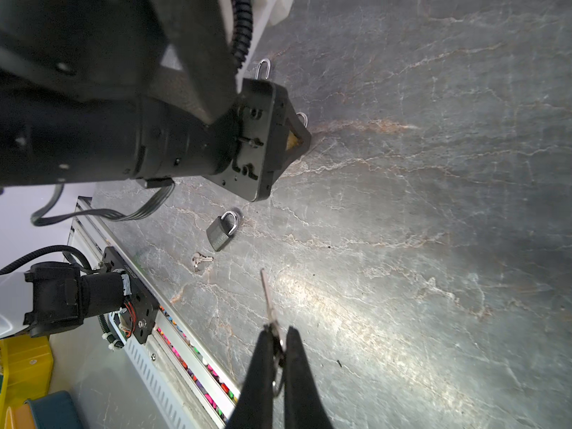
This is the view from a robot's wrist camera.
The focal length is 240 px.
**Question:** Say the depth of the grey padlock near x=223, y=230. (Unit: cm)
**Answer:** about 29.0 cm

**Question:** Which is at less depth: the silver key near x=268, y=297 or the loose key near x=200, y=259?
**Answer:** the silver key

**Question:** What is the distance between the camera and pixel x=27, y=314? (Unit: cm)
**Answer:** about 28.2 cm

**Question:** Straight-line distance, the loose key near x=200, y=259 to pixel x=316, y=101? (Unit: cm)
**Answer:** about 23.6 cm

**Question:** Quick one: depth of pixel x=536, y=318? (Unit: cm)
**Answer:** about 15.7 cm

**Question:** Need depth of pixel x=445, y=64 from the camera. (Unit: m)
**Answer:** about 0.188 m

